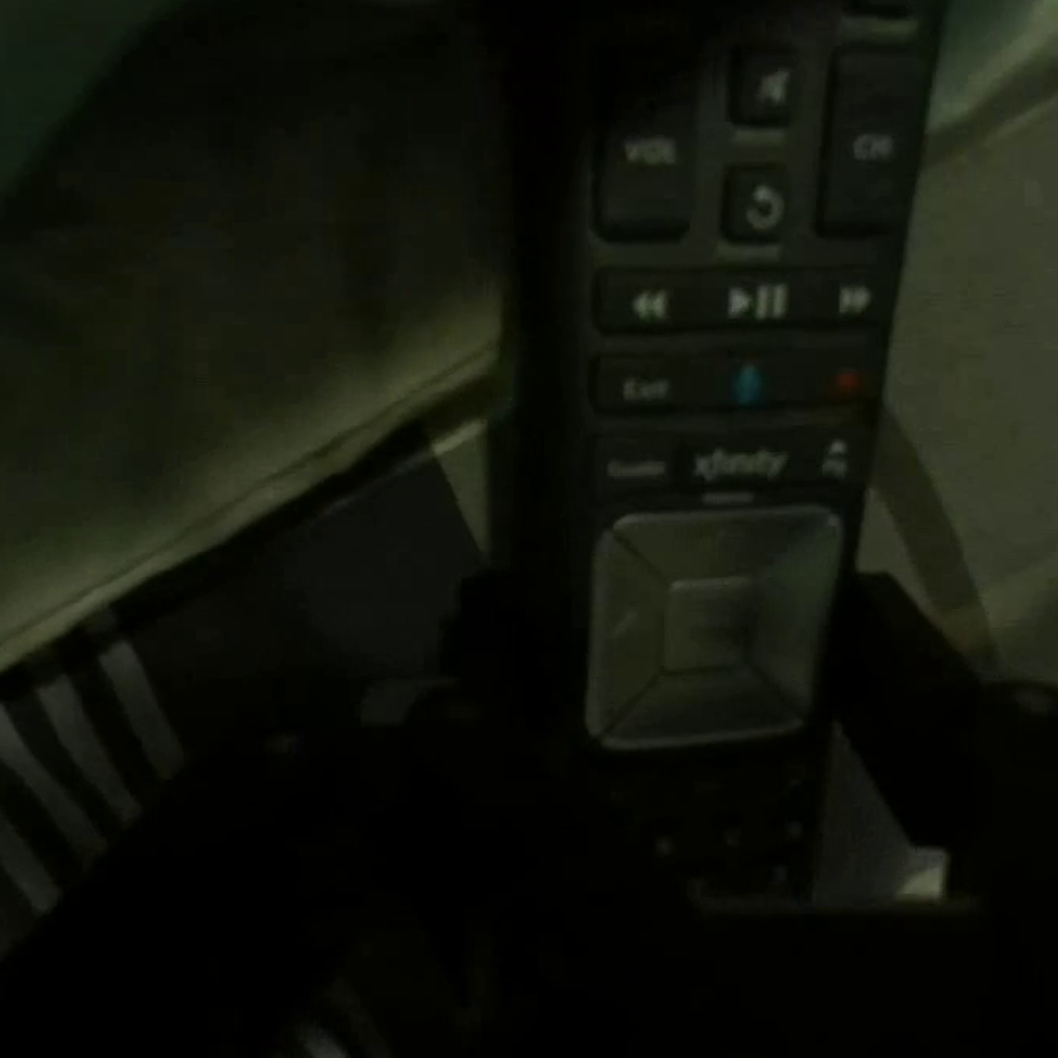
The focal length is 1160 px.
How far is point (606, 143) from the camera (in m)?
0.121
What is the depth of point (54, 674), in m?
0.180
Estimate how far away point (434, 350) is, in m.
0.160
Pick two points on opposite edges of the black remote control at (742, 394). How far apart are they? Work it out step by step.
Physical size ≈ 4.2 cm
Opposite edges: (521, 365), (877, 413)
Apparent size = sqrt((877 - 521)^2 + (413 - 365)^2) = 359 px
